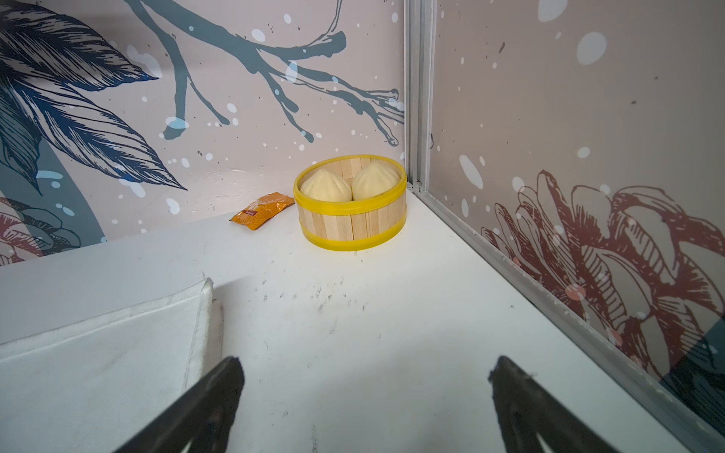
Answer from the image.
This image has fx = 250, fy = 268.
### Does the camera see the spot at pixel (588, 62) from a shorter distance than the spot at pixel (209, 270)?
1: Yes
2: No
1

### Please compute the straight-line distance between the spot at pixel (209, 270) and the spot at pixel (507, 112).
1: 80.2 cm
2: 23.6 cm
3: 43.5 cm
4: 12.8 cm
3

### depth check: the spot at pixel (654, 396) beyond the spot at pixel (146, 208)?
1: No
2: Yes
1

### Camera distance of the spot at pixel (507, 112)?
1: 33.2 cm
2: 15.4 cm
1

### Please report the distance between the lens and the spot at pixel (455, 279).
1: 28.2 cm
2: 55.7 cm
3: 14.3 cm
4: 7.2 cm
1

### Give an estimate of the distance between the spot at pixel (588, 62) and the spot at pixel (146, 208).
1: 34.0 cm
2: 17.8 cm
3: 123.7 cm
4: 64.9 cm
4

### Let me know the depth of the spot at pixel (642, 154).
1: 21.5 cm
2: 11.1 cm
1

